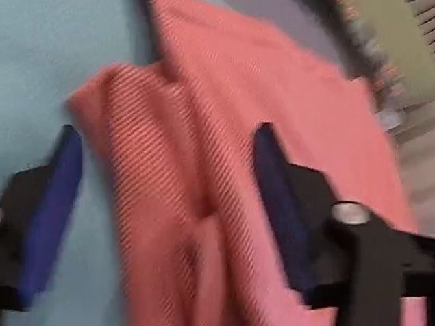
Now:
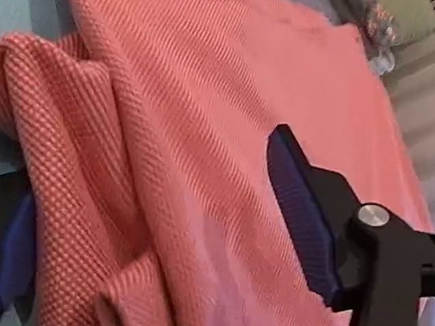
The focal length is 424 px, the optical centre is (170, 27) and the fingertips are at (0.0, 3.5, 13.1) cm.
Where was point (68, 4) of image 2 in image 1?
[157, 41]
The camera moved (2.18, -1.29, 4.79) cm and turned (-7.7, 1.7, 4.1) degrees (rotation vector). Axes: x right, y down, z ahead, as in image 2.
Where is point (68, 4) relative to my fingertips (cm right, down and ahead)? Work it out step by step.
In image 1: (157, 41)
Lens distortion: small
Corrected for the turn = (157, 41) rotated by (7.7, -1.7, -4.1) degrees = (143, -15)
Disparity in x = 143 - 68 = 75 px
Pixels from centre = 143 - 170 = -27 px
Depth = (focal length * move right - pixels from centre * move ahead) / disparity = (424 * 2.18 - (-27) * 4.79) / 75 = (924.32 - (-129.33)) / 75 = 1053.65 / 75 = 14.0 cm
Right of the camera = (x - centre x) * depth / focal length = (68 - 170) * 14.0 / 424 = -3.4 cm
Down from the camera = (y - centre y) * depth / focal length = (4 - 27) * 14.0 / 424 = -0.8 cm
Offset = (right, down, depth) - fingertips = (-3.4, -0.8, 14.0) - (0.0, 3.5, 13.1) = (-3.4, -4.3, 0.9) cm
Between the fingers? no
